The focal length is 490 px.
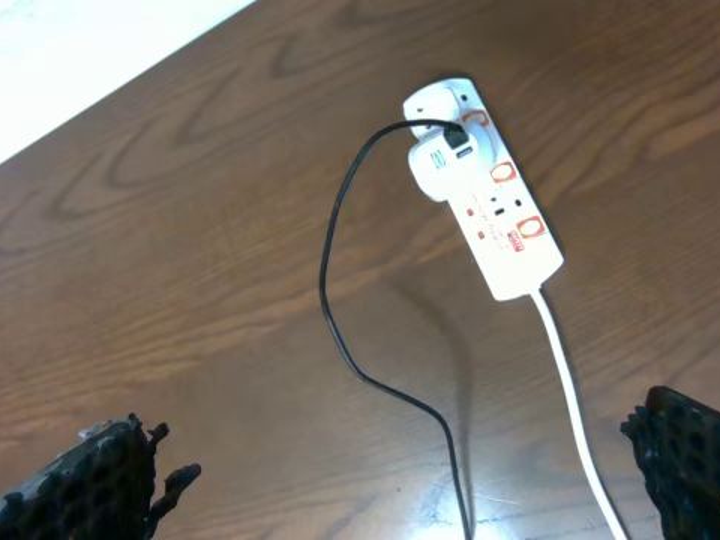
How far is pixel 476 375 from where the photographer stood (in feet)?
1.409

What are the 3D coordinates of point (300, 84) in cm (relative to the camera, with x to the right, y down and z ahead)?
(-6.3, -19.8, 52.0)

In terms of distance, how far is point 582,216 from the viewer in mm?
417

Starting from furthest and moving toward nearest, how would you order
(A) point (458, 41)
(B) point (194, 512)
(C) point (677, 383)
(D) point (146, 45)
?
(D) point (146, 45) → (B) point (194, 512) → (A) point (458, 41) → (C) point (677, 383)

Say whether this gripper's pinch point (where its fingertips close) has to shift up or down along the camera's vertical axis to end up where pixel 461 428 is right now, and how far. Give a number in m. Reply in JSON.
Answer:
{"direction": "down", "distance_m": 0.106}

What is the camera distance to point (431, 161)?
0.404 metres

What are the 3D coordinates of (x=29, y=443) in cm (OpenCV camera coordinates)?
(-38.9, 20.4, 58.3)

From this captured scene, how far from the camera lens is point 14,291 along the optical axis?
61.5 cm

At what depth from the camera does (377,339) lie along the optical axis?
462mm

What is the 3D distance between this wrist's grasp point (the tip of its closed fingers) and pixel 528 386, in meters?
0.356

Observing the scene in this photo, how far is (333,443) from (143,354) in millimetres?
240

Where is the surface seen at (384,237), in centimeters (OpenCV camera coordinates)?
(2.4, -3.1, 47.1)

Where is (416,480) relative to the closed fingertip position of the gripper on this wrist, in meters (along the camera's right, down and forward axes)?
(0.048, 0.155, 0.342)

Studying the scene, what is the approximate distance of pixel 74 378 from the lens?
22.51 inches

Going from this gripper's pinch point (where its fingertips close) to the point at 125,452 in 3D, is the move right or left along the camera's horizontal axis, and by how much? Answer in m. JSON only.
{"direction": "left", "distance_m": 0.045}

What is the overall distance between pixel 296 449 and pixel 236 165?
0.302 meters

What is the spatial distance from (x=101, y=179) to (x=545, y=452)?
22.30 inches

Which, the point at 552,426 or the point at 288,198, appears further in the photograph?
the point at 288,198

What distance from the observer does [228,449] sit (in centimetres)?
50.0

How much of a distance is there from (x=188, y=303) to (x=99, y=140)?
243mm

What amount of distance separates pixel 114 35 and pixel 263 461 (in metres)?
0.474

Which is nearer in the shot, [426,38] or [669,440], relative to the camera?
[669,440]

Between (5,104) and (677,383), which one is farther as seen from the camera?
(5,104)

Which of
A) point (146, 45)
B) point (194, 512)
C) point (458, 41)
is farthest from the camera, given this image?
point (146, 45)

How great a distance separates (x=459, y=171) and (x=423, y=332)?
0.149 m

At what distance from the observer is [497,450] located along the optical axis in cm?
41.7

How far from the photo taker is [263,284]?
1.664ft
